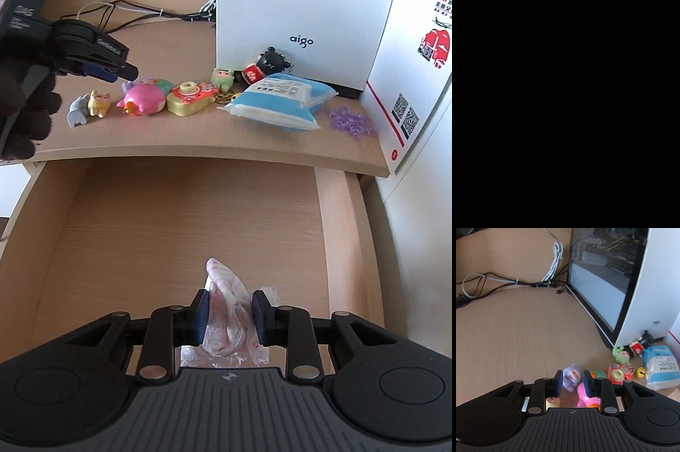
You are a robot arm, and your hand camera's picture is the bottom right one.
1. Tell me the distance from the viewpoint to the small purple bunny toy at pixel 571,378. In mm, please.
194 millimetres
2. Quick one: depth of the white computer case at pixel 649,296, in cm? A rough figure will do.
18 centimetres
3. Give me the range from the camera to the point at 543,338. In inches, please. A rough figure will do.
12 inches
